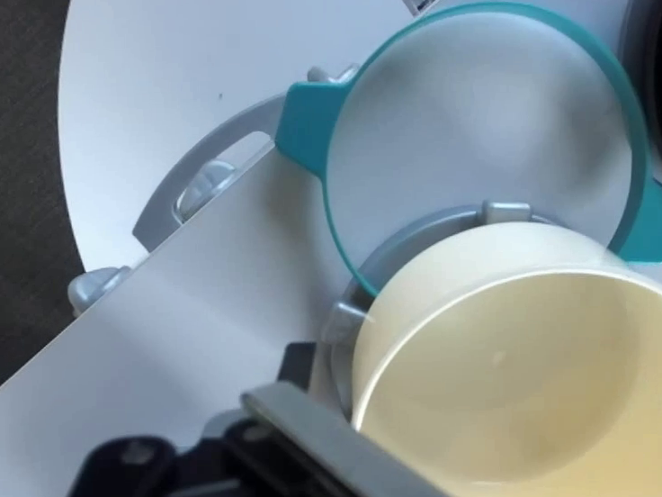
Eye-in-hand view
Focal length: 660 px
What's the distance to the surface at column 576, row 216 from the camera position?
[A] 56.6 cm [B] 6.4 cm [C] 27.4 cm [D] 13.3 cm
C
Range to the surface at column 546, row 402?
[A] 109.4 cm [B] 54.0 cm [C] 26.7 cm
C
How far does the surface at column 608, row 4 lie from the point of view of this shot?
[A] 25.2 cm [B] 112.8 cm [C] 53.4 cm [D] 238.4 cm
A
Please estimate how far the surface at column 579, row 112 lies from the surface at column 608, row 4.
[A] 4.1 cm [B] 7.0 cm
A
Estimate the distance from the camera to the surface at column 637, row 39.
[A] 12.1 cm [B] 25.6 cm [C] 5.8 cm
B
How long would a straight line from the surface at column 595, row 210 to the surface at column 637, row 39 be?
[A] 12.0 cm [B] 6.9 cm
B
